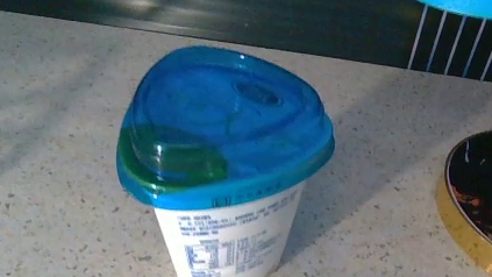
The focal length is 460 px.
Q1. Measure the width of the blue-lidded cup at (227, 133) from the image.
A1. 90 millimeters

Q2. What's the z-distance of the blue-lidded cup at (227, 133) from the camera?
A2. 194 millimeters

